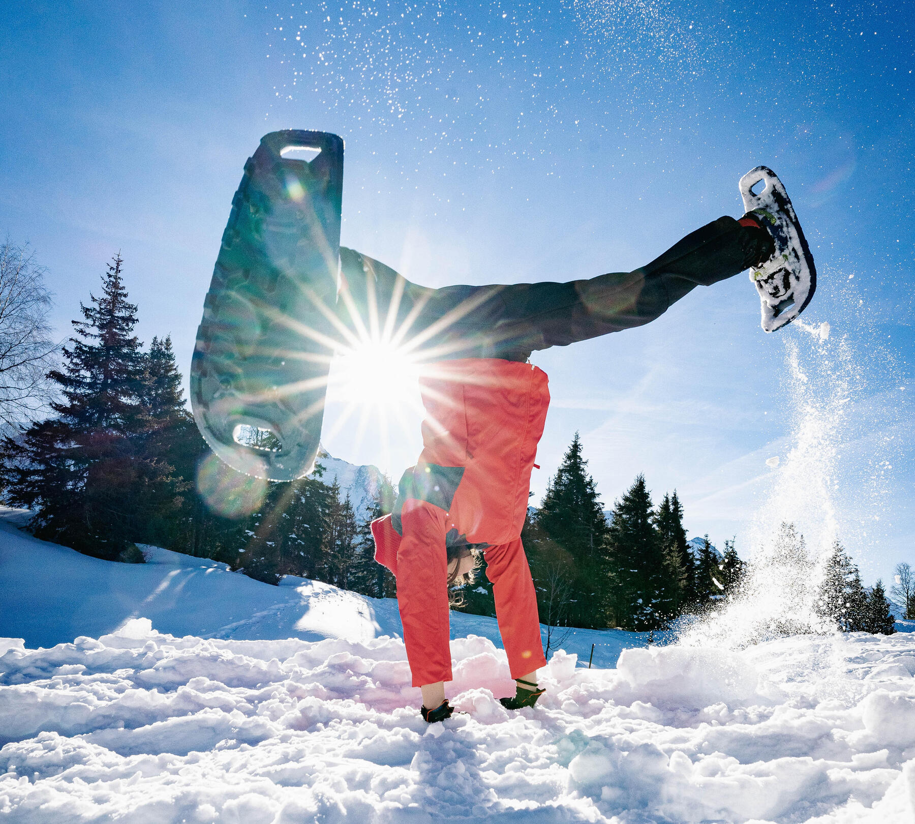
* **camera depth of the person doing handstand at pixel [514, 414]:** 157.4 cm
